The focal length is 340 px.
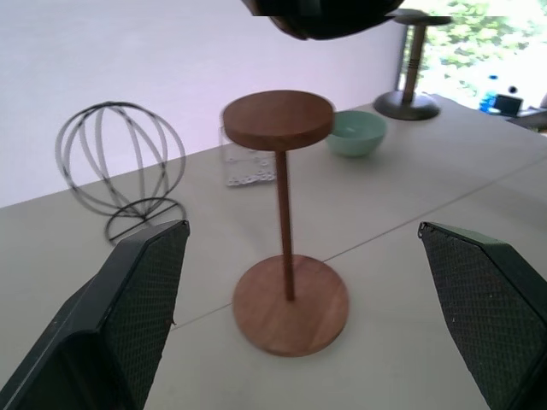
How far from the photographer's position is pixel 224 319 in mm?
395

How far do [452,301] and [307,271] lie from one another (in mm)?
354

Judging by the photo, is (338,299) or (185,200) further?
(185,200)

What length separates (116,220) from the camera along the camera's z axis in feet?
1.790

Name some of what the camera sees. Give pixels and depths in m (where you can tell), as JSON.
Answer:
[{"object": "pale green bowl", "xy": [355, 131]}, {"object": "clear plastic box", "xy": [244, 166]}, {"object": "hat stand", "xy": [282, 214], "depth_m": 0.334}, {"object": "taller grey stand", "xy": [410, 77], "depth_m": 0.775}, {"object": "black wire globe stand", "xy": [120, 166]}]

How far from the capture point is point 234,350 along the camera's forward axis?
36.4cm

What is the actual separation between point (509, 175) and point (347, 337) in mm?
452

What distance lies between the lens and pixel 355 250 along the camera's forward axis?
18.39 inches

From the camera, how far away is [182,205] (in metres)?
0.569

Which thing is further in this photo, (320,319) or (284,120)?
(320,319)

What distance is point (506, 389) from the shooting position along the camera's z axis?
0.216ft

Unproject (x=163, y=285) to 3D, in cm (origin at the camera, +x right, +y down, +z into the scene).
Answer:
(-2.6, 1.9, 8.1)

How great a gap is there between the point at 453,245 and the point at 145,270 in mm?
75

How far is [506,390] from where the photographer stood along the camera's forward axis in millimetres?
66

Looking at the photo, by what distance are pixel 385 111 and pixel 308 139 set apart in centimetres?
63.4

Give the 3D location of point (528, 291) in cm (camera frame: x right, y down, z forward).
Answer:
(5.0, 1.7, 6.4)

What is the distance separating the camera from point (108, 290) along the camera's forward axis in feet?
0.207

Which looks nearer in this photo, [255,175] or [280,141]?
[280,141]
